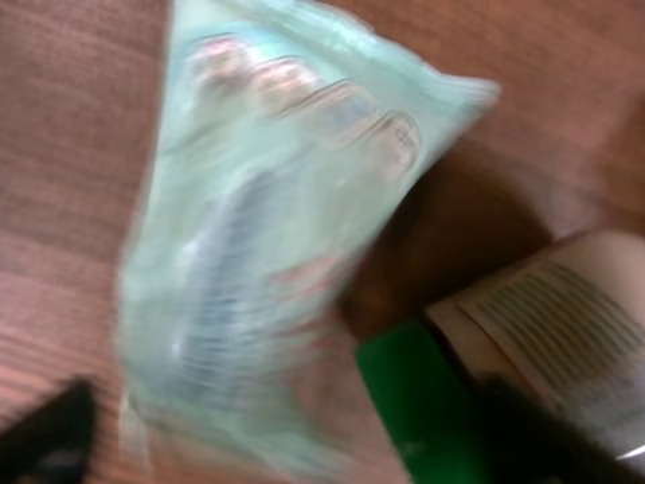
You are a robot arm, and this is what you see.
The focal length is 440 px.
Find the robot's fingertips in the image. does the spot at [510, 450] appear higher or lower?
lower

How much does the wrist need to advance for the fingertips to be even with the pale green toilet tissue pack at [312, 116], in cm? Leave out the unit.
6.7

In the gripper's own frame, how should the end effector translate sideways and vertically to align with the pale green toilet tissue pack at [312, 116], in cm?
right 0.7; up 4.8

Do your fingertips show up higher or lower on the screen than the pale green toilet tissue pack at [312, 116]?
lower

